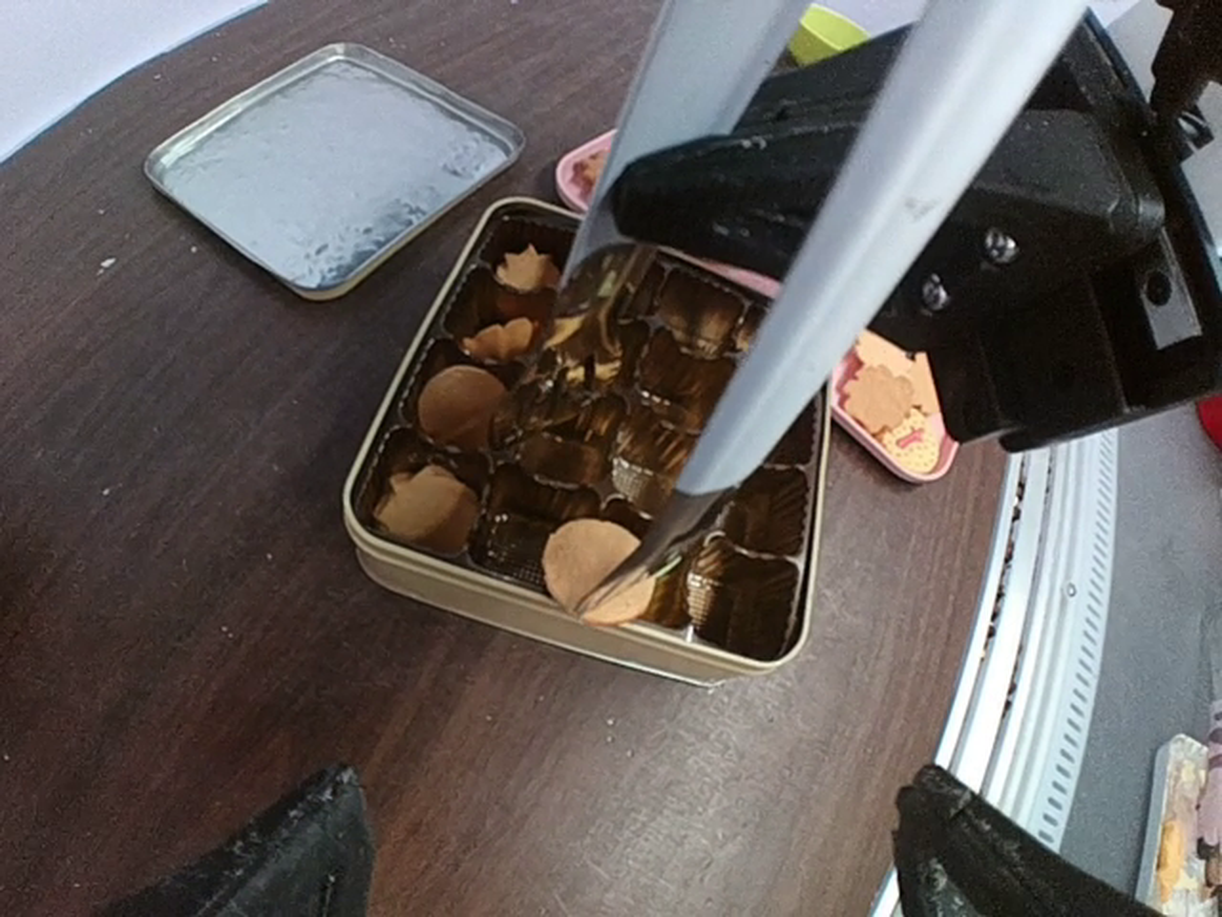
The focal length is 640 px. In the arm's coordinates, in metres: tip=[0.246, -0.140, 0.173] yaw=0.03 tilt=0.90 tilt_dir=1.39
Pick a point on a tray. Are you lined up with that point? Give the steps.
Tray: at (337, 157)
Spot straight below the gripper: (523, 780)
Error right in the picture ~ -0.148 m
Error up in the picture ~ 0.327 m
Picture right, in the arm's axes = (cos(yaw), sin(yaw)) = (cos(0.03), sin(0.03)) = (1.000, 0.030)
Picture up, in the arm's axes = (-sin(yaw), cos(yaw)) = (-0.030, 1.000)
Move = error right * picture right + error up * picture up = -0.148 * (1.000, 0.030) + 0.327 * (-0.030, 1.000) = (-0.158, 0.323) m
Goal = tip + move = (0.246, -0.140) + (-0.158, 0.323) = (0.088, 0.183) m
Distance to move = sqrt((-0.158)**2 + 0.323**2) = 0.360 m
Lined up (within 0.02 m)? 0.360 >= 0.02, so no
